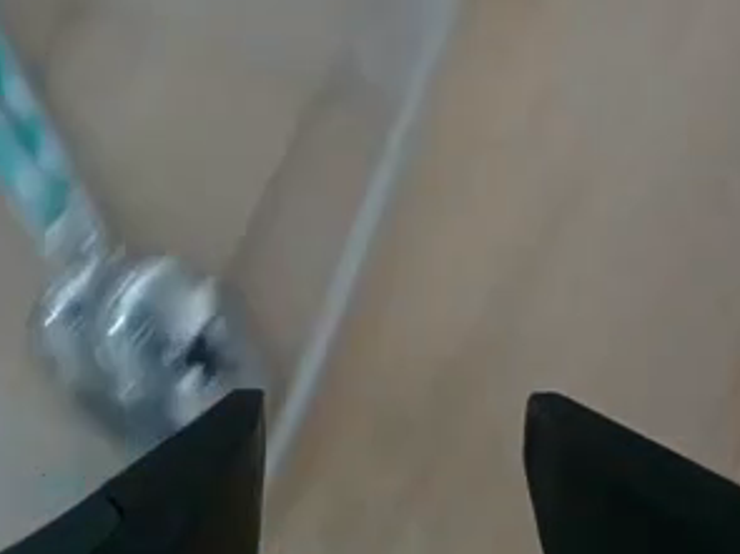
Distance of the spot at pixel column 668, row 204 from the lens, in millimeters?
212 millimeters
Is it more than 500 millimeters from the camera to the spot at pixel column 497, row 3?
no
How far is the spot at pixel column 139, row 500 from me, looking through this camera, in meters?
0.071 meters
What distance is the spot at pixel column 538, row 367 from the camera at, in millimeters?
207 millimeters
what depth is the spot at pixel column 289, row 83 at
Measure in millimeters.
220 millimeters
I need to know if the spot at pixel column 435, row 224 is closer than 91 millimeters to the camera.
no
